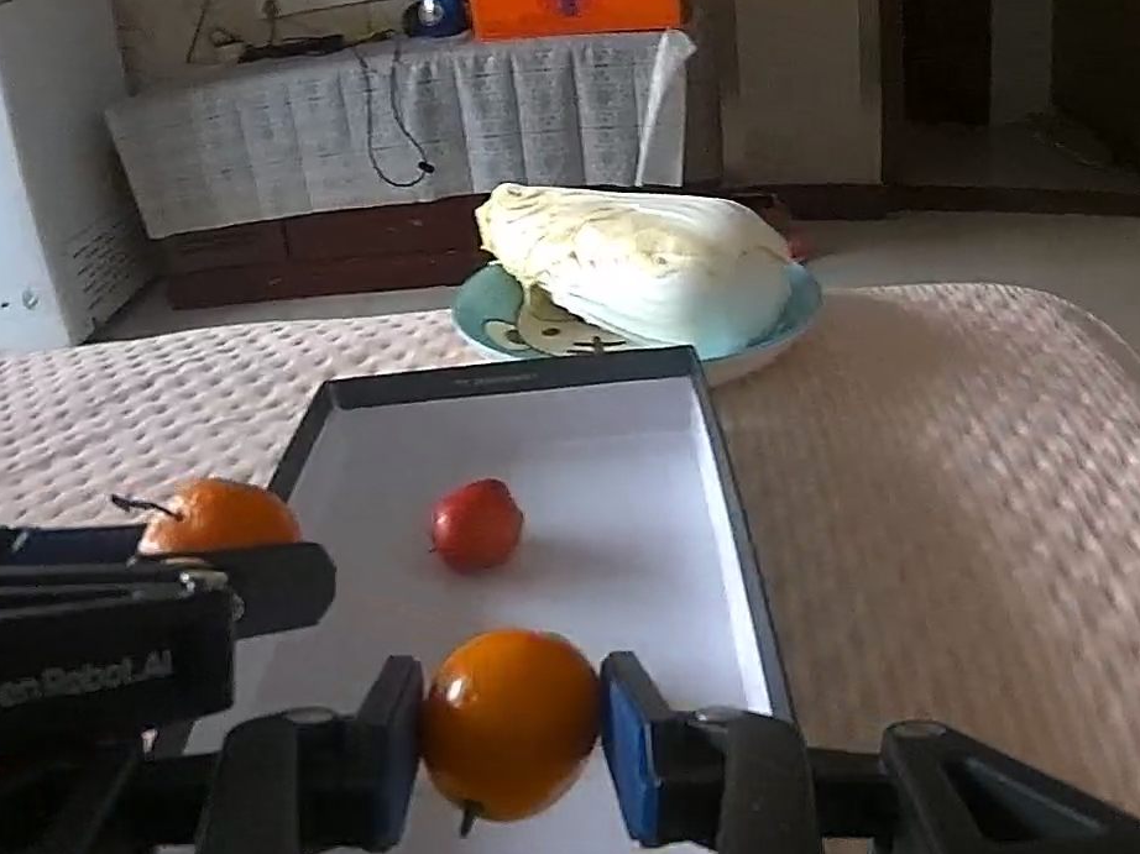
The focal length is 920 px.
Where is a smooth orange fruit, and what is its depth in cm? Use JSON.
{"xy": [514, 705], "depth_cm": 13.1}
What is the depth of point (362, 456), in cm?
42.5
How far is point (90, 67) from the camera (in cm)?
187.7
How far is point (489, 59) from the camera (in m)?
1.66
